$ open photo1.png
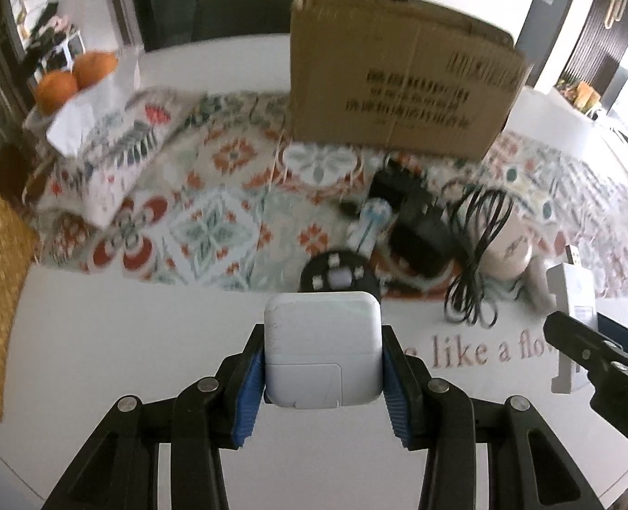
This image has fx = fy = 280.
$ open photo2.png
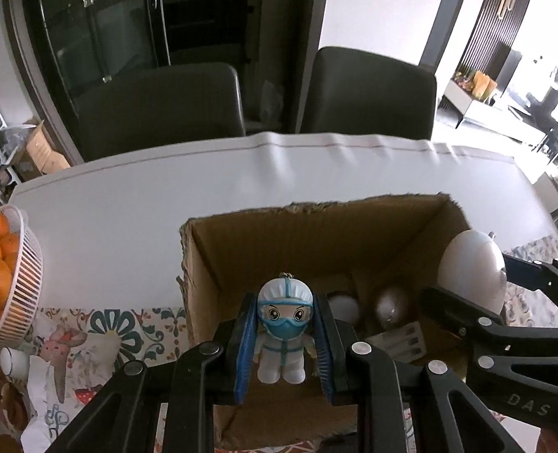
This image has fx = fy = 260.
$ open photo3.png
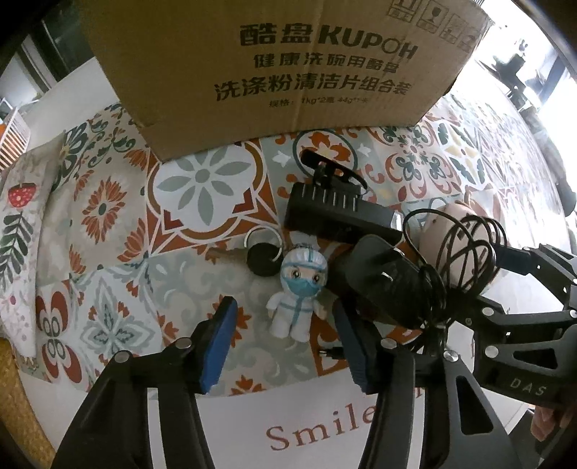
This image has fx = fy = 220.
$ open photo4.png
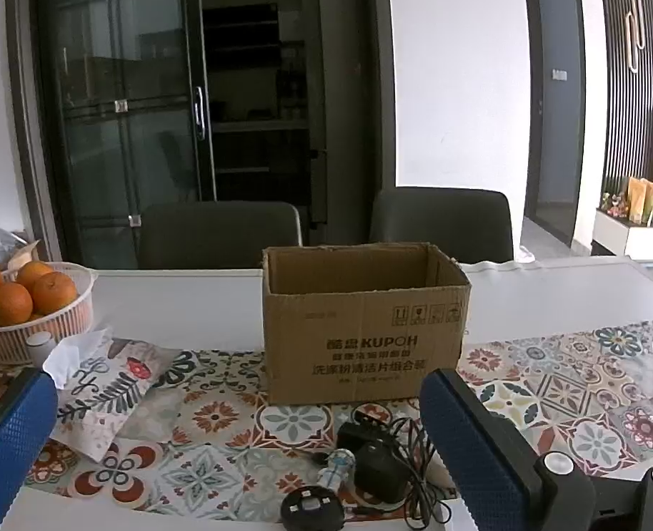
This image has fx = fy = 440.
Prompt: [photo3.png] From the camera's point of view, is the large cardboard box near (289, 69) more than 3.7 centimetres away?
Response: yep

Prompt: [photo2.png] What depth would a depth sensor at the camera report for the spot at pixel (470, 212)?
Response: 39.1 centimetres

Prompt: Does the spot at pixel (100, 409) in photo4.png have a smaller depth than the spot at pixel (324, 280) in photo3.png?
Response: nope

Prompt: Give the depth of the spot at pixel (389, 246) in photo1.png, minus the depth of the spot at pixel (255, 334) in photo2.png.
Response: 13.1 centimetres

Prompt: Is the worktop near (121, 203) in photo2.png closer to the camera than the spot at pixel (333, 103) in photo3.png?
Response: nope

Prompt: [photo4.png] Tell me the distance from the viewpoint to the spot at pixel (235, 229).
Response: 92.9 centimetres

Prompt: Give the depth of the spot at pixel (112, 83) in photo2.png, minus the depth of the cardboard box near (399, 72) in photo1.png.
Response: 16.6 centimetres

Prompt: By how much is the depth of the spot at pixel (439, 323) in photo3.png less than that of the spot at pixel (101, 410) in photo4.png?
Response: 32.6 centimetres

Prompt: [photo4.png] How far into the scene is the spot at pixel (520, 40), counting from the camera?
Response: 149.6 centimetres

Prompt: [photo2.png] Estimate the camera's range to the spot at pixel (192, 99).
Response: 41.5 centimetres

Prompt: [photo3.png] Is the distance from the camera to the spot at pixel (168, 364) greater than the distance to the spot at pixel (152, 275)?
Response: nope

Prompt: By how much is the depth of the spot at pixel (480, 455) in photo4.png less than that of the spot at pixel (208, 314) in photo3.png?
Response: 3.9 centimetres

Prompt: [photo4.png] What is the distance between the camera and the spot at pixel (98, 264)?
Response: 186.1 centimetres

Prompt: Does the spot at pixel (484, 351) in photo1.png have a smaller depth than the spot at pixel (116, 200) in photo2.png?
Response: yep

